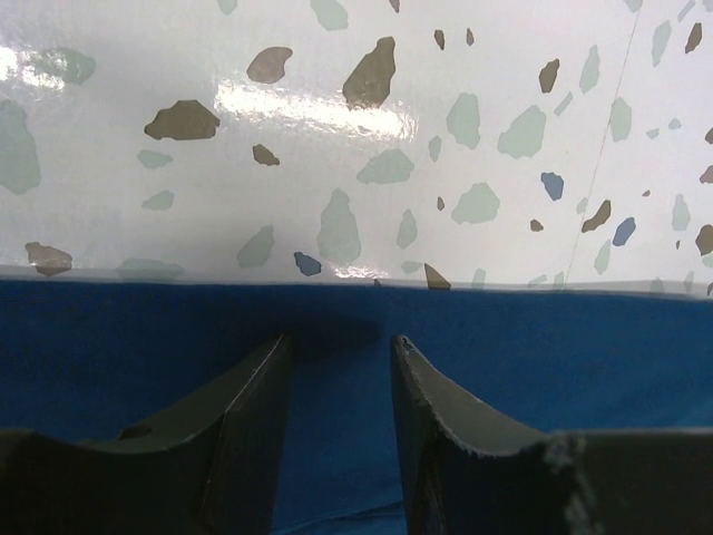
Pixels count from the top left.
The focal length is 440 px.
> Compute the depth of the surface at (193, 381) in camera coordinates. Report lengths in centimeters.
Approx. 14.3 cm
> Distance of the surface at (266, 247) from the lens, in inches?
Approx. 5.5 in
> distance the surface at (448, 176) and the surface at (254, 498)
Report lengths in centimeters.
Approx. 11.9 cm
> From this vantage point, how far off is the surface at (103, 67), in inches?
Approx. 4.3 in
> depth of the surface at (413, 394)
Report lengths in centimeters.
Approx. 9.2 cm
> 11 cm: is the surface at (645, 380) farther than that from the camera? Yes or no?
Yes
